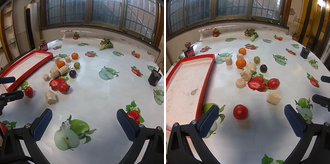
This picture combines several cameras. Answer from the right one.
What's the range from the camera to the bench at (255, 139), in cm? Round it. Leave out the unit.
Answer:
13
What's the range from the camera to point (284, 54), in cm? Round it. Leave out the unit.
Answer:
38
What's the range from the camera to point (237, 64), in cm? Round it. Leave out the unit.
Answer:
26
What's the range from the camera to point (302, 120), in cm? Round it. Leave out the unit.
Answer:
6
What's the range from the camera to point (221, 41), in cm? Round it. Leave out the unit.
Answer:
46
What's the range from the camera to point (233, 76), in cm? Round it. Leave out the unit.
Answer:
25
